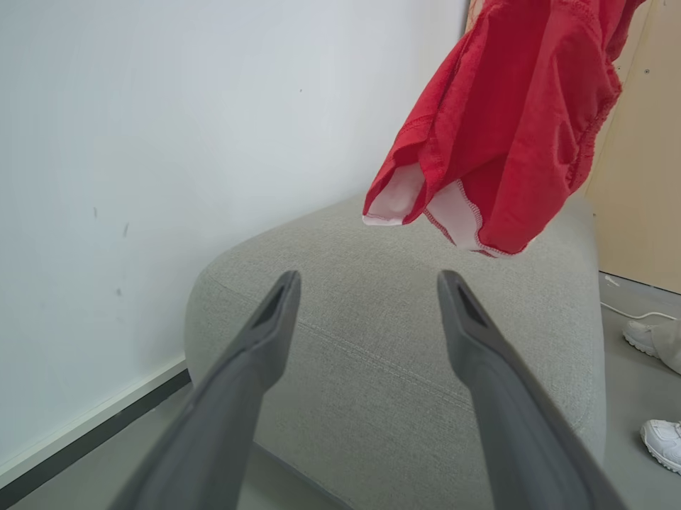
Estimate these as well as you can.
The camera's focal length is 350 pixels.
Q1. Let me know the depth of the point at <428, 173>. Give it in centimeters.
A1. Depth: 24.5 centimeters.

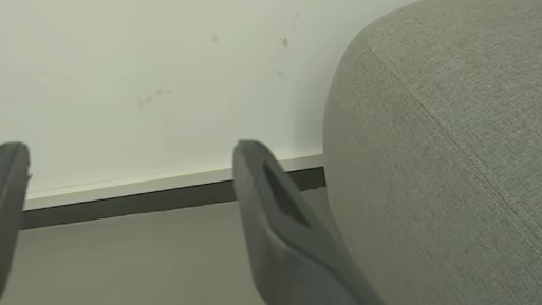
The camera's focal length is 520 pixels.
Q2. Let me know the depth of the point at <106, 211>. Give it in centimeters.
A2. Depth: 79.4 centimeters.

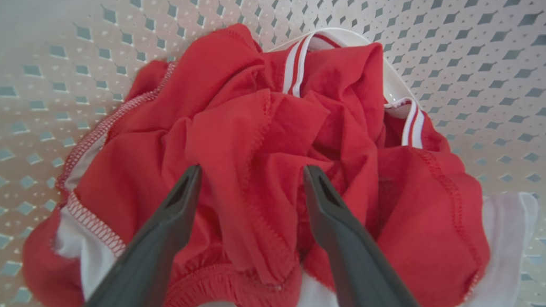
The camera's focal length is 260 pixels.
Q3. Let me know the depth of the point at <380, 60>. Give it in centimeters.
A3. Depth: 16.1 centimeters.

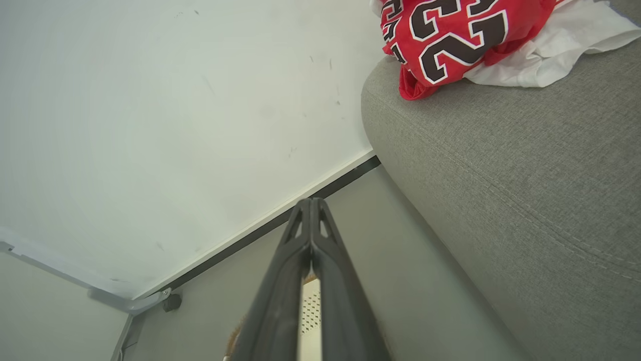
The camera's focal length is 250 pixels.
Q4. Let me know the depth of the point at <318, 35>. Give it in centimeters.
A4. Depth: 53.4 centimeters.

